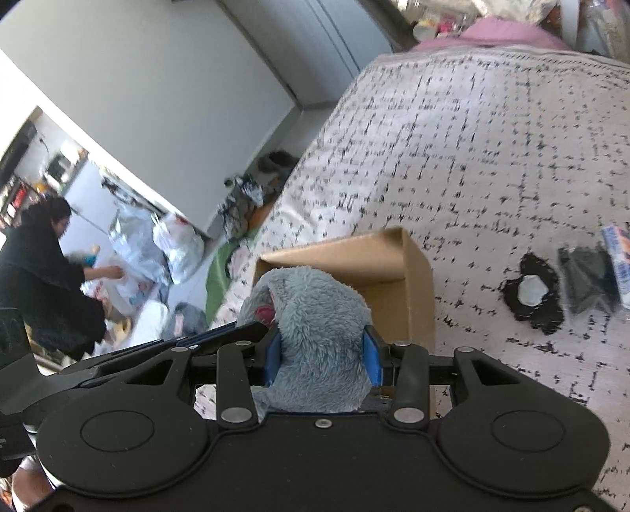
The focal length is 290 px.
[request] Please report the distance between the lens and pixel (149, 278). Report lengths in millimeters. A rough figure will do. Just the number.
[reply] 1394
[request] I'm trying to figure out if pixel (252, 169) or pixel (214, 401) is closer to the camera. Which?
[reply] pixel (214, 401)
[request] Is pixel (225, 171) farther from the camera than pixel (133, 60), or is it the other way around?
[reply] pixel (225, 171)
